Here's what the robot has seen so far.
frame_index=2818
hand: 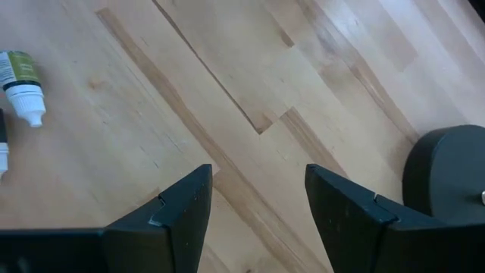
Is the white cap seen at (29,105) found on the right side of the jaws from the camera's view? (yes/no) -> No.
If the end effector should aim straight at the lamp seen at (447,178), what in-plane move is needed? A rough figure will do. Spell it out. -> Right by eighteen centimetres / down by six centimetres.
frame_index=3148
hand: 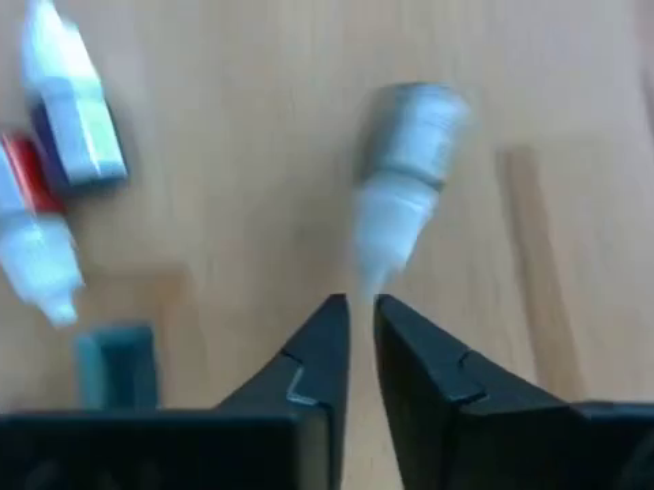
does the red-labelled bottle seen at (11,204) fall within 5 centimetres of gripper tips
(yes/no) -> No.
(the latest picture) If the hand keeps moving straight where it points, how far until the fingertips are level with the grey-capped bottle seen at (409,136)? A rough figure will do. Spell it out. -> Two centimetres.
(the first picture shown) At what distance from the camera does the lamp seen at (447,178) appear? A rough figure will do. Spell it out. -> Twenty-three centimetres.
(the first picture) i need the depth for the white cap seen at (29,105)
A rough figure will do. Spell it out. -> Fifteen centimetres.
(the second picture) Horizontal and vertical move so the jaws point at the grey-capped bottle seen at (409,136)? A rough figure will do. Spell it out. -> Right by one centimetre / up by four centimetres.
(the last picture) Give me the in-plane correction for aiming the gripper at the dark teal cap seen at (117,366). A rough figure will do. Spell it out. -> Left by six centimetres / down by one centimetre.
